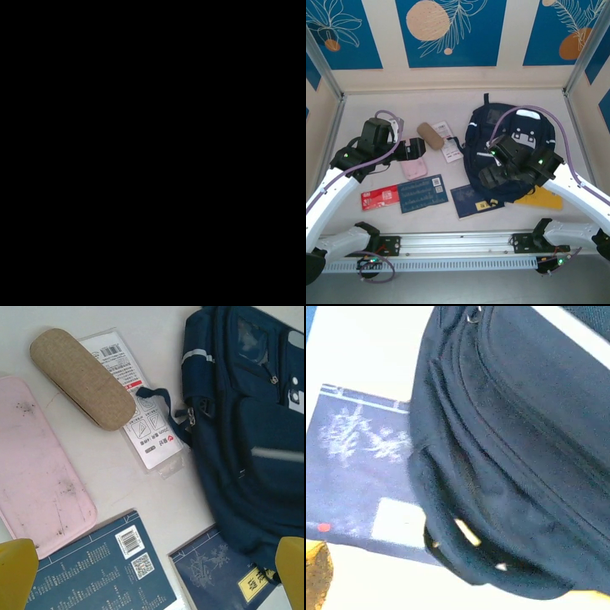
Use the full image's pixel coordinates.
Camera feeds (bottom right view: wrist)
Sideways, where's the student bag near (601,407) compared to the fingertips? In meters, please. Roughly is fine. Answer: right 0.07 meters
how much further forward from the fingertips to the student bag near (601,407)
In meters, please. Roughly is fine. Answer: ~0.14 meters
